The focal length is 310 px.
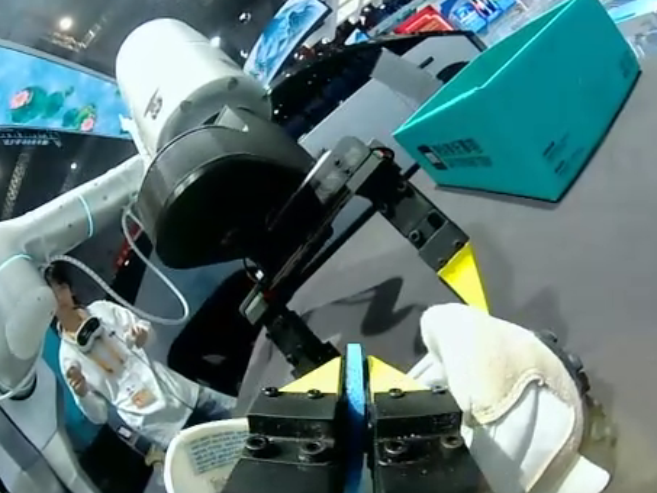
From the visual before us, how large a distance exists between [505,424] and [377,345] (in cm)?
28.2

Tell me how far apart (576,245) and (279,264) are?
231 millimetres

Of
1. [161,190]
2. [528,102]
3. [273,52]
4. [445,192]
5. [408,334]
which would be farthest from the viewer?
[273,52]

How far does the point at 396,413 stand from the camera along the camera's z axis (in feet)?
0.241

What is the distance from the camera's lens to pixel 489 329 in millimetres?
88

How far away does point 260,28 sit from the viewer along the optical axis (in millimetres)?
5454

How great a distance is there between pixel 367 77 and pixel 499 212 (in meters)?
2.497

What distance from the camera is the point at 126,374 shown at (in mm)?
1002

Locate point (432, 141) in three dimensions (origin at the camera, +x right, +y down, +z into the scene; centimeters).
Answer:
(15.1, -15.6, 41.6)

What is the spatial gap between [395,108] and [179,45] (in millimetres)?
2466

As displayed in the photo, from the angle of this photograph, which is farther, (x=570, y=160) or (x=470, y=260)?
(x=570, y=160)

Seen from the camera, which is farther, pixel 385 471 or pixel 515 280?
pixel 515 280

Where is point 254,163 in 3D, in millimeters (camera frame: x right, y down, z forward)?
(-32, -35, 126)

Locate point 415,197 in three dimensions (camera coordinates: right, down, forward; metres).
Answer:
(0.041, -0.023, 0.139)

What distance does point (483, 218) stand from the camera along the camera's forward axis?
35.6cm

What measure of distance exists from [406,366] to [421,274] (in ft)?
0.483

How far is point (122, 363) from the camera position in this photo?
3.327 feet

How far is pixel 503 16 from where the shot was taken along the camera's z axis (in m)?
4.442

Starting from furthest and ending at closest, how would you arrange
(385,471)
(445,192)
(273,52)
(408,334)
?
(273,52) → (445,192) → (408,334) → (385,471)

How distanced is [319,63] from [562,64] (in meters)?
2.479

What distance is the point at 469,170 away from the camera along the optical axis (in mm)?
389

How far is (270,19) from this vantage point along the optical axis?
5372 millimetres

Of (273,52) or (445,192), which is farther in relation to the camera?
(273,52)
